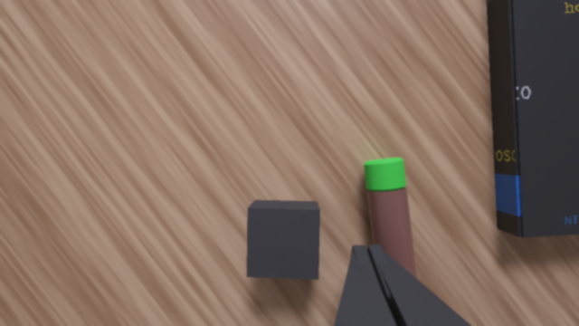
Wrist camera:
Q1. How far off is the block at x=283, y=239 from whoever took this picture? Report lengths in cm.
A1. 10.3 cm

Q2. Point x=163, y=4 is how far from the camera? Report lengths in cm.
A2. 12.1 cm

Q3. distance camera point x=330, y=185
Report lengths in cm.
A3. 12.1 cm

